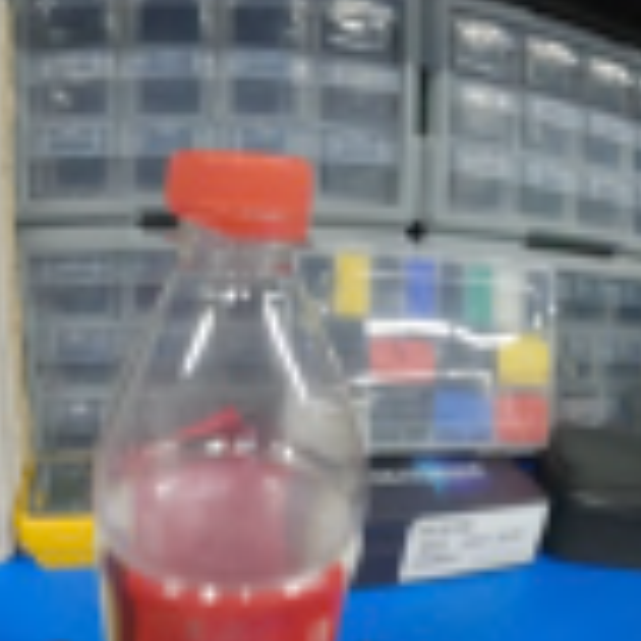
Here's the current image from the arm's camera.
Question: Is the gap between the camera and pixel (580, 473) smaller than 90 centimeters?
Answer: Yep.

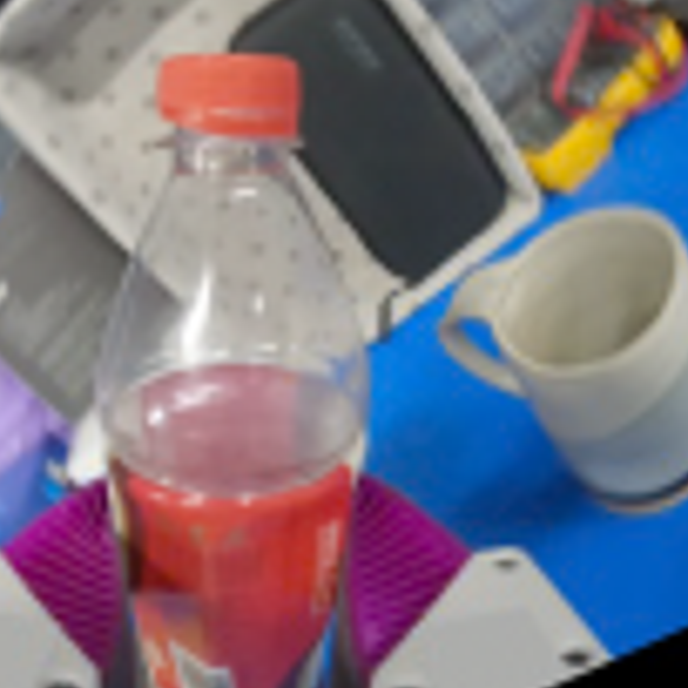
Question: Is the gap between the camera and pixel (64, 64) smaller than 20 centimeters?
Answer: Nope.

